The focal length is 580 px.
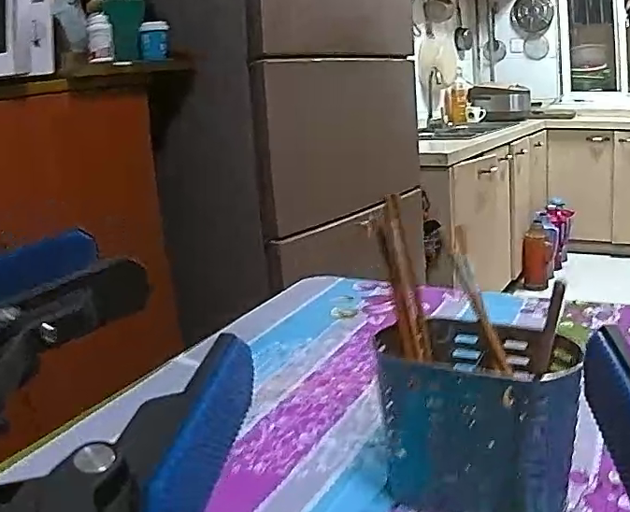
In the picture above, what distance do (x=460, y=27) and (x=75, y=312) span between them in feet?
11.21

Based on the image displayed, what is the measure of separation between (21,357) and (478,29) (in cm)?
369.4

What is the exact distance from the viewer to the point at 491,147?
2185 millimetres

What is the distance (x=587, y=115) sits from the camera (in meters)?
2.94

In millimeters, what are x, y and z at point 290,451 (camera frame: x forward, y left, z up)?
(518, 28, -183)

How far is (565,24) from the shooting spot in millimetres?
3212

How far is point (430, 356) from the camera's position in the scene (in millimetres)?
440

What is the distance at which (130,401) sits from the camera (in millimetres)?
620

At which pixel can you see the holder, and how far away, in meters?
(481, 442), 0.367 meters

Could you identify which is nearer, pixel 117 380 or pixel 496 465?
pixel 496 465

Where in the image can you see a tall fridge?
(322, 31)

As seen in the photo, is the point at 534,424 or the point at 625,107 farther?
the point at 625,107

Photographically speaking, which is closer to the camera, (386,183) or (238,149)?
(238,149)

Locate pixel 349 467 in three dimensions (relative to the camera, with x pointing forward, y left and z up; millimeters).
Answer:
(485, -25, -187)

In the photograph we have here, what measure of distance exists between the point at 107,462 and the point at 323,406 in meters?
0.52

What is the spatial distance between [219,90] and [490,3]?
285.7 cm

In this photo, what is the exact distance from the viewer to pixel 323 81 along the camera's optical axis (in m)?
1.14

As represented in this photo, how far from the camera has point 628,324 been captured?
2.143 ft

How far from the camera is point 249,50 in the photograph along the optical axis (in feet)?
3.40
